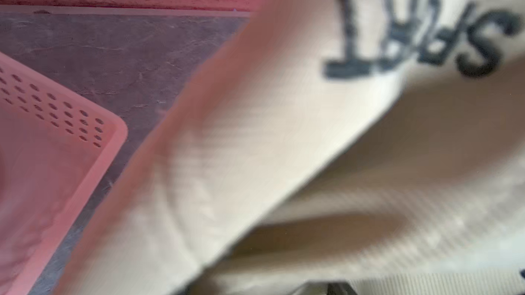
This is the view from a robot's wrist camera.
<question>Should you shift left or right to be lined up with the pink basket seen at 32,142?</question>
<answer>Left.</answer>
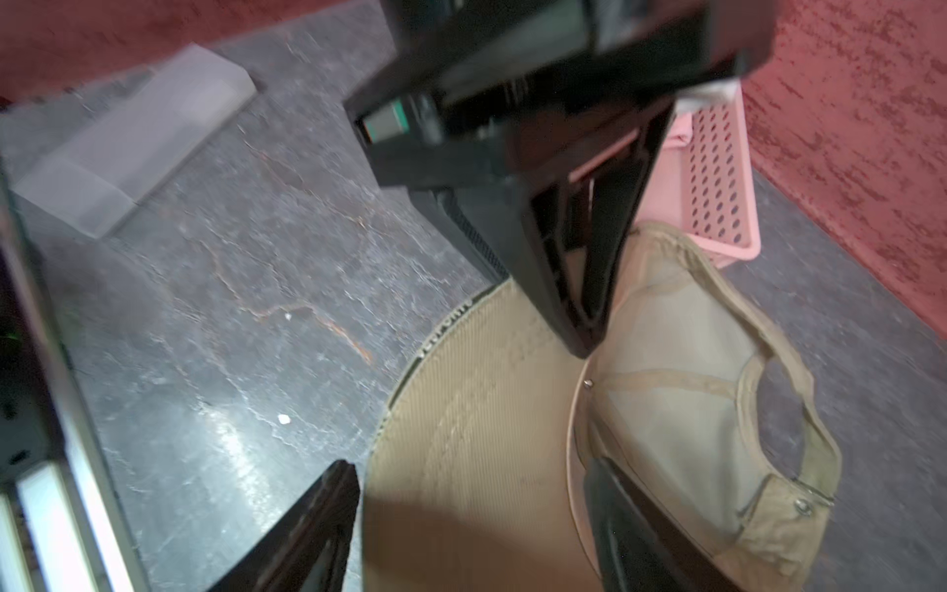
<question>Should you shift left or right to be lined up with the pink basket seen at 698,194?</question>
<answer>Right.</answer>
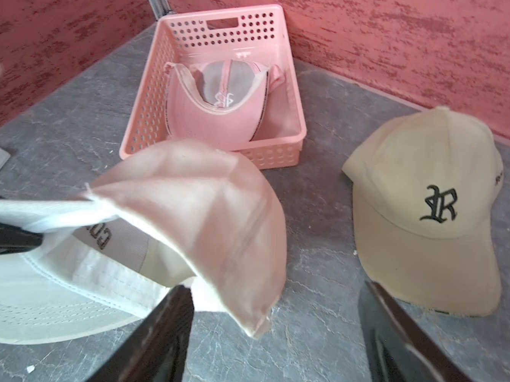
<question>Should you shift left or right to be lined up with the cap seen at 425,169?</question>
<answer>Right.</answer>
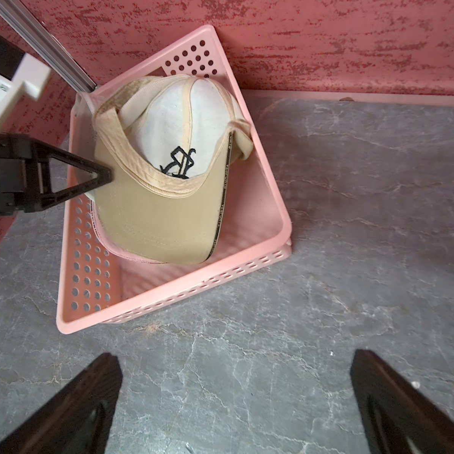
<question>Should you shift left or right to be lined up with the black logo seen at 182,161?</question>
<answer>Left.</answer>
